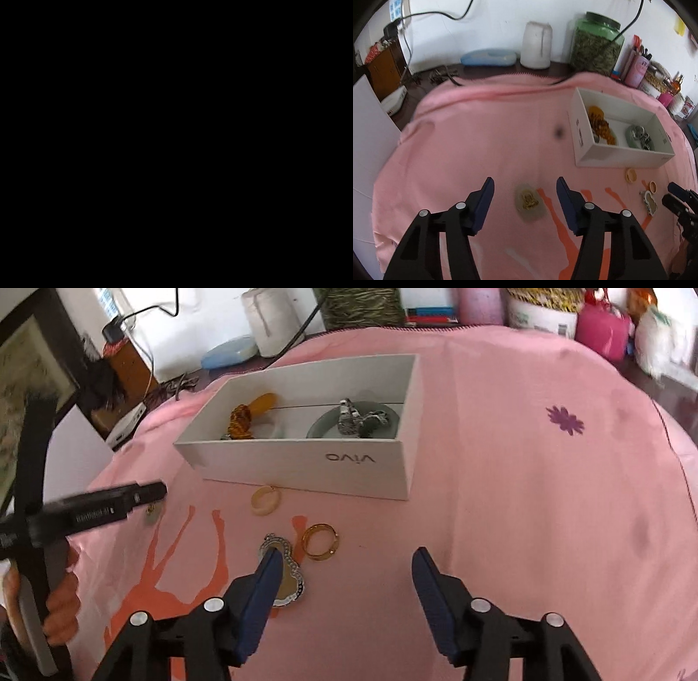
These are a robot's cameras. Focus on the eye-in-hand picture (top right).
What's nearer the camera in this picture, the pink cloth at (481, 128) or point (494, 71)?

pink cloth at (481, 128)

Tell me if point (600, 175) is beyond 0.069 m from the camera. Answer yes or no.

yes

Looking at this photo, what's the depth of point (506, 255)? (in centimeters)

9.0

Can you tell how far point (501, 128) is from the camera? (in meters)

0.173

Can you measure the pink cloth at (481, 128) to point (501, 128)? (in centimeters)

2.8

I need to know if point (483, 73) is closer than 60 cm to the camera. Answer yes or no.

yes

